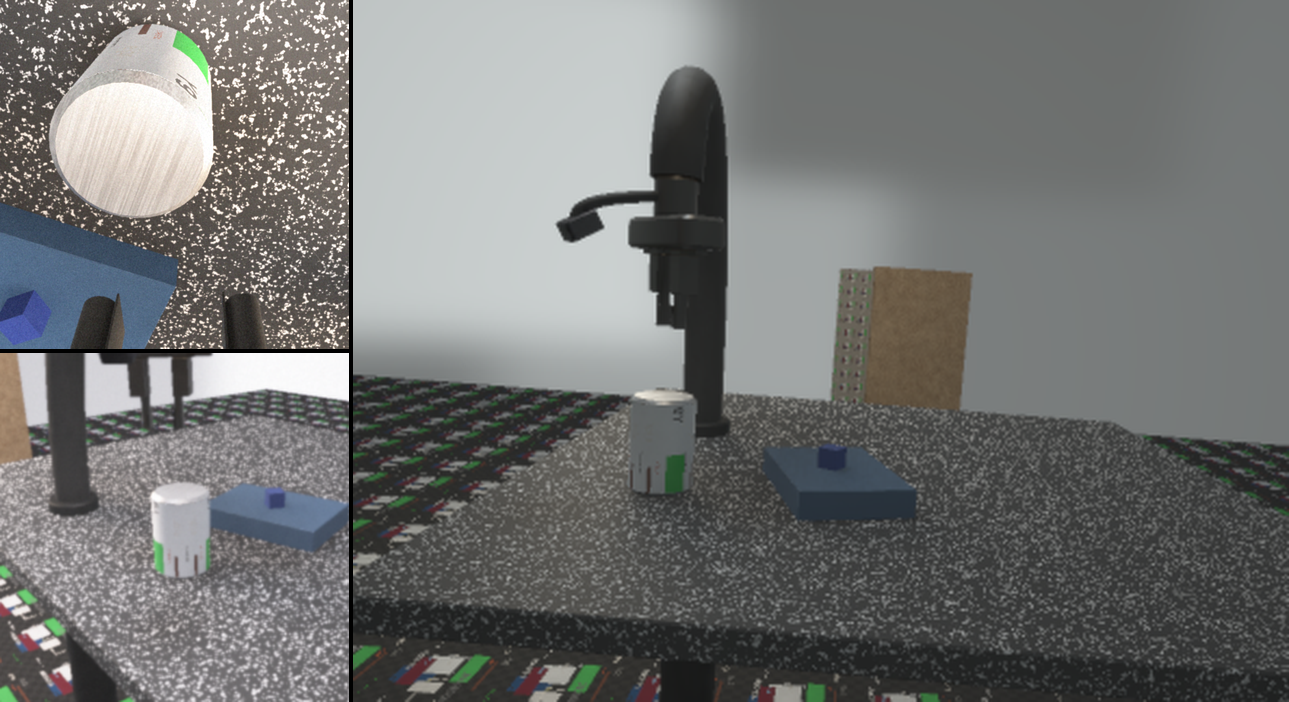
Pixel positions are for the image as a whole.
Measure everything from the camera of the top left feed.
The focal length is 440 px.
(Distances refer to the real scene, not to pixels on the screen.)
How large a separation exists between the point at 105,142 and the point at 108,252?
16.7cm

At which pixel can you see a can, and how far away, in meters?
(137, 125), 0.189 meters

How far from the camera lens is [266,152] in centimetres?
31.3

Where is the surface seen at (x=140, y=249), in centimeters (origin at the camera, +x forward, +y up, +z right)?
(35.8, -6.1, -2.8)

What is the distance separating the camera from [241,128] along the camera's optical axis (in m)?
0.305

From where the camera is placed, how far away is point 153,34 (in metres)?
0.244

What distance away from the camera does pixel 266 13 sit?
266 mm

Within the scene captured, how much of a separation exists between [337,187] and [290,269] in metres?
0.086

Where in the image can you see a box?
(16, 259)

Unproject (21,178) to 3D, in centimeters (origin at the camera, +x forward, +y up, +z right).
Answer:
(33.6, -0.4, -11.5)

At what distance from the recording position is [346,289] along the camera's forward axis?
0.371 meters

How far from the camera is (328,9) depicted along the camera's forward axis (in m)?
0.263

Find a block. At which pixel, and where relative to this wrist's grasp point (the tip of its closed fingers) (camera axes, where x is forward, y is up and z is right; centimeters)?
(23, 318), offset (19.1, -6.2, -10.9)

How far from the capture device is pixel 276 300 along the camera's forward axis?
1.254 feet

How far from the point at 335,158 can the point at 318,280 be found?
11.7cm

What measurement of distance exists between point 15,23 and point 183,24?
105 mm

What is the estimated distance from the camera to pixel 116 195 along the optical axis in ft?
0.680
